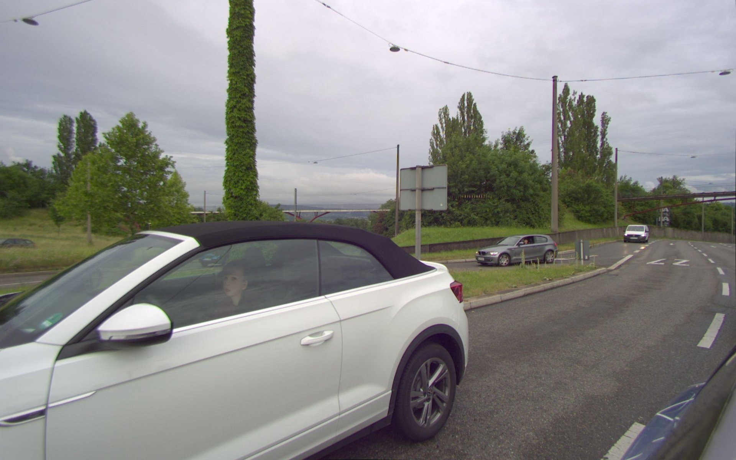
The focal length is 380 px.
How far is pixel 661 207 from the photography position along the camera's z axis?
7414cm

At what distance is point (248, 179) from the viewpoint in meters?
13.6

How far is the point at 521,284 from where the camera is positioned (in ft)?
30.8

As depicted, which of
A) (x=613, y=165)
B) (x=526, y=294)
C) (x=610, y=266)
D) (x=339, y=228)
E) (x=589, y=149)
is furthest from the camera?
(x=589, y=149)

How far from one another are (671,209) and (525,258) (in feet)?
256

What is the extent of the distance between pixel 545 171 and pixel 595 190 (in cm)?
1508

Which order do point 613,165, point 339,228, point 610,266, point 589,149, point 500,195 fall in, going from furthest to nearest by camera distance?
point 589,149
point 613,165
point 500,195
point 610,266
point 339,228

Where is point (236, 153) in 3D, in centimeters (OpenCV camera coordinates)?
(-451, -245, 1352)

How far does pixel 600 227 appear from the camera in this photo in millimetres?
41252

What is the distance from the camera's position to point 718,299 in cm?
806

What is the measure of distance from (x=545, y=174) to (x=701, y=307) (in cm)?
2786

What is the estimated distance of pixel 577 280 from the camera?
1115 cm

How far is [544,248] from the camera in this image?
18.4m

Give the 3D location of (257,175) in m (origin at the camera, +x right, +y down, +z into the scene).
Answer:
(-3.92, -1.79, 14.18)

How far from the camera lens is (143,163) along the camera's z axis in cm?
2907

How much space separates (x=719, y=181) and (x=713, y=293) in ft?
213

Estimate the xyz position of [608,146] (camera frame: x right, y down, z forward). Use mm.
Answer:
(41473, -12856, 64163)

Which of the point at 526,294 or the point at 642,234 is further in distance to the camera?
the point at 642,234

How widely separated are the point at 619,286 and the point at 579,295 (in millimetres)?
2426

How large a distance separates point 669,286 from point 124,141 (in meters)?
31.8

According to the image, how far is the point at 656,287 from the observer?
32.5 ft

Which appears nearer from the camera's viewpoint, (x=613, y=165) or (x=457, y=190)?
(x=457, y=190)

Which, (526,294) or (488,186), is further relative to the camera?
(488,186)
